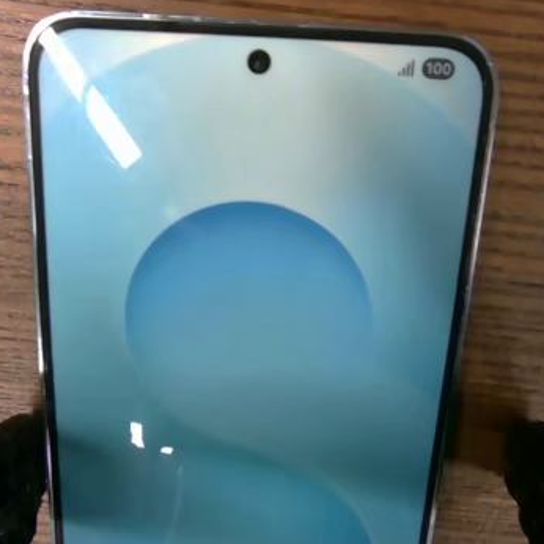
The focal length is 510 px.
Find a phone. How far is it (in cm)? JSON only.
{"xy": [261, 153], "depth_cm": 8.0}
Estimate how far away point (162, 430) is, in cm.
9.3
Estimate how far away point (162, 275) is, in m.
0.085
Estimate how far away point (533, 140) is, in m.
0.085
